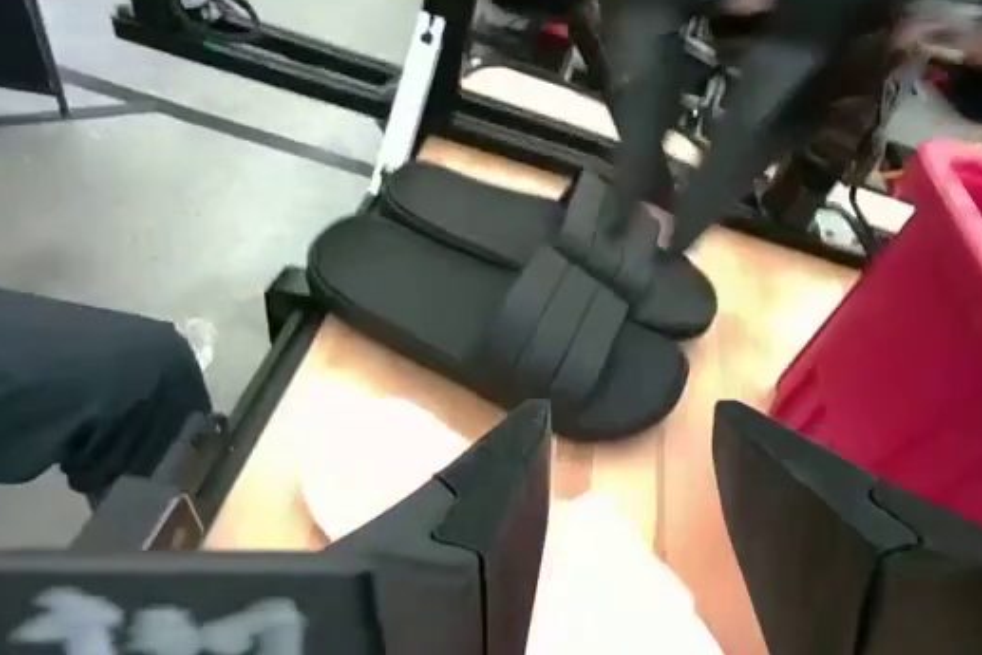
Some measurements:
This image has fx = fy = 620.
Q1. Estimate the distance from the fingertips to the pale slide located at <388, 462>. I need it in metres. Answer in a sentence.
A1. The straight-line distance between the gripper tips and the pale slide located at <388, 462> is 0.254 metres.

